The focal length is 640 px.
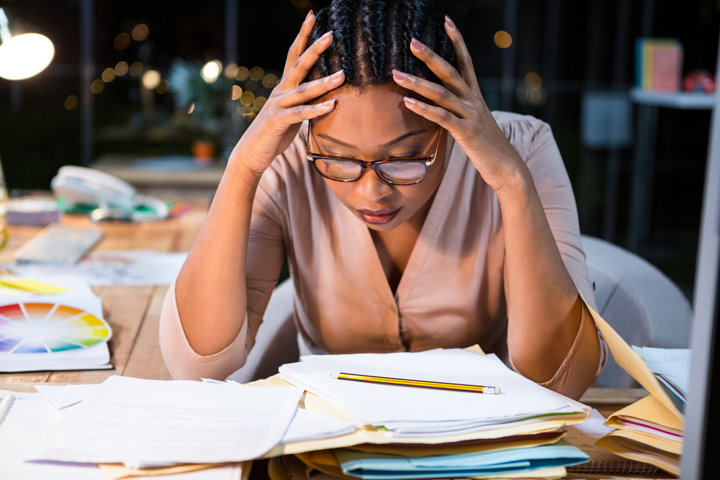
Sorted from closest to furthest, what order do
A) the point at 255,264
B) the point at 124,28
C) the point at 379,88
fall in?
the point at 379,88 < the point at 255,264 < the point at 124,28

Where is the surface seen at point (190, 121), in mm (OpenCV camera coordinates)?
(-1285, -895, 4859)

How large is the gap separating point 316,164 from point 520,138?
1.33ft

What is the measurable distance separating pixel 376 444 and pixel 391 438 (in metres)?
0.03

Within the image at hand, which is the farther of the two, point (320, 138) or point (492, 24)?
point (492, 24)

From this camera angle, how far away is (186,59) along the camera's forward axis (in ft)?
16.2

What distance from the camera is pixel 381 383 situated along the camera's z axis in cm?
77

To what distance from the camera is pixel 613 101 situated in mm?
5199

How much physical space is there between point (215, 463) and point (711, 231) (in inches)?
19.6

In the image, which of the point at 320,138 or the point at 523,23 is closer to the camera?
the point at 320,138

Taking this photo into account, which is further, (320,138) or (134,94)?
(134,94)

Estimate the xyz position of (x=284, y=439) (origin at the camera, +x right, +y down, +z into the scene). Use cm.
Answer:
(-8, 20, 65)

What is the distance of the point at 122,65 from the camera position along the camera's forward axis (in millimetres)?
4895

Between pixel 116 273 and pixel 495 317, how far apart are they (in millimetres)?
913

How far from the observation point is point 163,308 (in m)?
1.04

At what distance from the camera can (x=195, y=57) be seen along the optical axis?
16.2 ft

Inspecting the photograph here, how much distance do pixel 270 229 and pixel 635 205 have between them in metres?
4.85

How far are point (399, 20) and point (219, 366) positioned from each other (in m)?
0.59

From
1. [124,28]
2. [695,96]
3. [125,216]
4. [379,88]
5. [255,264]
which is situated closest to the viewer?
[379,88]

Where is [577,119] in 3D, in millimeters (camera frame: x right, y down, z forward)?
(1797, -1001, 5309)

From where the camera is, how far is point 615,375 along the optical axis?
1.48 metres

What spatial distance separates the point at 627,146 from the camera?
5.30 m

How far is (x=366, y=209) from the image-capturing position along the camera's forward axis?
0.97 m
